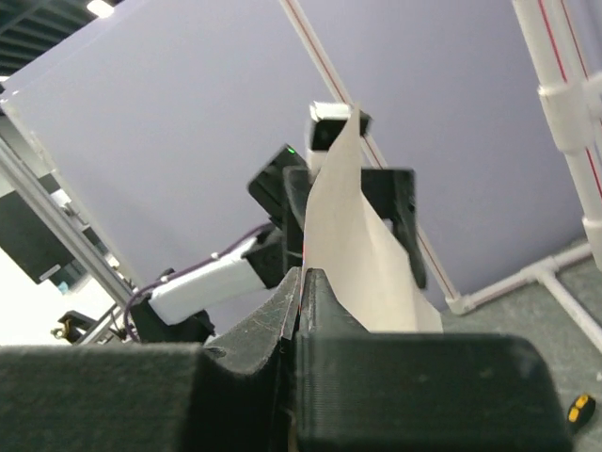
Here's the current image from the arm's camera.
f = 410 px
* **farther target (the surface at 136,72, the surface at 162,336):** The surface at 136,72.
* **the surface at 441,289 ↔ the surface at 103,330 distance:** 0.826 m.
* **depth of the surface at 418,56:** 0.767 m.
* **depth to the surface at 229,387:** 0.044 m.
